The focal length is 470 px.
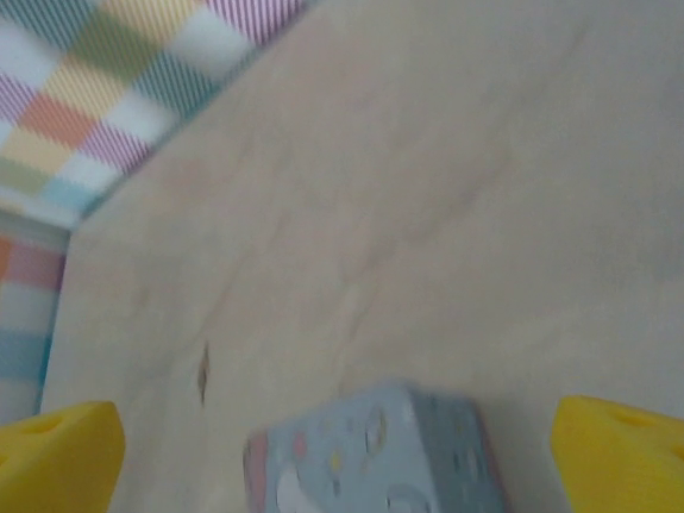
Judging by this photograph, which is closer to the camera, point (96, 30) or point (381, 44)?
point (381, 44)

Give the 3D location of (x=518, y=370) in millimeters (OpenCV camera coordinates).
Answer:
(101, 65, 271)

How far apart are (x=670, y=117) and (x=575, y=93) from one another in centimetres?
5.7

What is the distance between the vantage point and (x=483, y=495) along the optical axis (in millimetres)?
237

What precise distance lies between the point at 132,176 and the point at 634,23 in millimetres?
697

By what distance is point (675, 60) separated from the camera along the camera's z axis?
0.261 m

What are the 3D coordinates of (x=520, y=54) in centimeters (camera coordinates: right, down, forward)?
(12.6, -14.2, 32.8)

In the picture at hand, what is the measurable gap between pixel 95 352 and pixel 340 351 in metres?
0.458

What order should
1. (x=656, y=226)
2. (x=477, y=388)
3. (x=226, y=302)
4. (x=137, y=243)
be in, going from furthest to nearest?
(x=137, y=243)
(x=226, y=302)
(x=477, y=388)
(x=656, y=226)

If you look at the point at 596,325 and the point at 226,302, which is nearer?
the point at 596,325

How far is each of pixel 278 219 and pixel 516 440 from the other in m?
0.287

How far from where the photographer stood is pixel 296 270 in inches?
16.51

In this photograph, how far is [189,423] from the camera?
46.0 cm

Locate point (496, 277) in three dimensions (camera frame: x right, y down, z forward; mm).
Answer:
(96, 13, 295)

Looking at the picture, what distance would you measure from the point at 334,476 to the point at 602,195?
213 mm

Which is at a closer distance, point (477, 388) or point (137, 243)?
point (477, 388)

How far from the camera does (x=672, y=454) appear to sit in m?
0.069

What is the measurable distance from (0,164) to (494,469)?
33.66 inches

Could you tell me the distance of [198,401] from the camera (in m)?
0.462

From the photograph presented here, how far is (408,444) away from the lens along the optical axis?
0.722ft

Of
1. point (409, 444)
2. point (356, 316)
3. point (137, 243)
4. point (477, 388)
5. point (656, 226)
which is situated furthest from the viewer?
point (137, 243)

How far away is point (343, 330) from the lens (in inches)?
14.35

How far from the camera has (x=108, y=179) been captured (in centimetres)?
81.1
